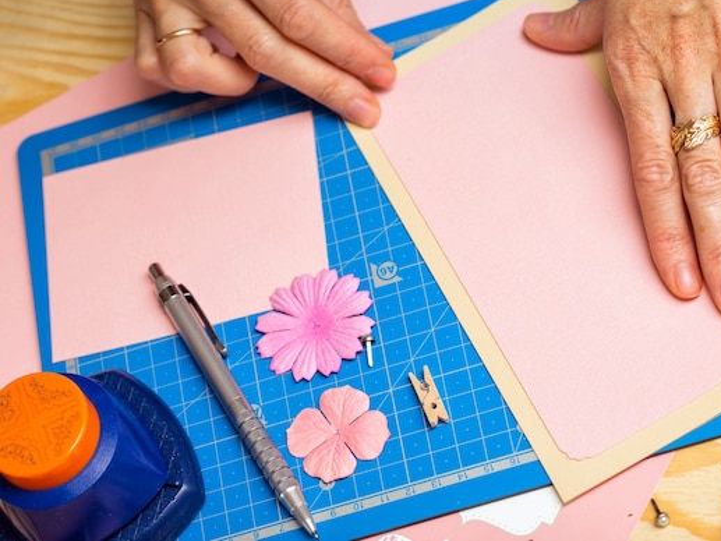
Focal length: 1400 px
Q: distance between the pencil clip near (204, 321) and the mini wooden peg near (428, 398)?
=> Approx. 0.111 metres.
Along whichever side is longest, how long is the silver pen barrel near (233, 400)?
=> Approx. 0.138 metres.
the pencil clip near (204, 321), width
=> Approx. 0.004 metres.
how long the beige cardstock near (509, 296) in real life
=> Approx. 0.200 metres.
